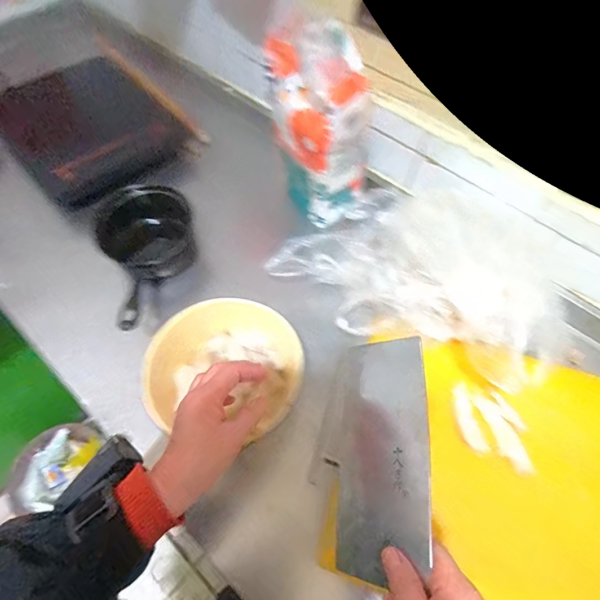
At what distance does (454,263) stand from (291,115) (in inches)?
11.84

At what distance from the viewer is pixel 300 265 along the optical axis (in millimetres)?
575

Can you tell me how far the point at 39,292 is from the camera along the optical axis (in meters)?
0.685

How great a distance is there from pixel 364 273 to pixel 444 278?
0.115 metres

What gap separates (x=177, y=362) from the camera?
48.6 centimetres

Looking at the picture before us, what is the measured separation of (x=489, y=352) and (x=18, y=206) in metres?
0.755

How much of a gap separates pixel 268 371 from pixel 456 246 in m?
0.299

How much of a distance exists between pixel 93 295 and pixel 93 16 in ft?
2.714

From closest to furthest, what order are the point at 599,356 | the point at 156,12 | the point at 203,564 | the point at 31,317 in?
the point at 599,356
the point at 31,317
the point at 156,12
the point at 203,564

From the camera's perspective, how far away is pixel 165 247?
72.4cm

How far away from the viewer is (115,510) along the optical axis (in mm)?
280

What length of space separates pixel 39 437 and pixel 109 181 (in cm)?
68.2

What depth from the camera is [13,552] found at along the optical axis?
25.3 cm

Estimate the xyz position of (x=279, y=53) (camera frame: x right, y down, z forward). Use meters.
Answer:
(-0.025, -0.311, 0.483)

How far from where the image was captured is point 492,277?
0.507 meters

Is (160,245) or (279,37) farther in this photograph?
(160,245)

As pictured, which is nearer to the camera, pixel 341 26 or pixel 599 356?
pixel 341 26

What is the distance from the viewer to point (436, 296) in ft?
1.645

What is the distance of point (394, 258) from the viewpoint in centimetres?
53.0

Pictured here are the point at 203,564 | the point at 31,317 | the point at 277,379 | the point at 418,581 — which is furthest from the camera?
the point at 203,564

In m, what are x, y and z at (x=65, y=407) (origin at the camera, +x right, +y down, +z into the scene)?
(-0.589, 0.272, 0.961)

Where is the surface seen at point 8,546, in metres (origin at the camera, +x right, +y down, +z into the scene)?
(-0.194, 0.164, 0.254)
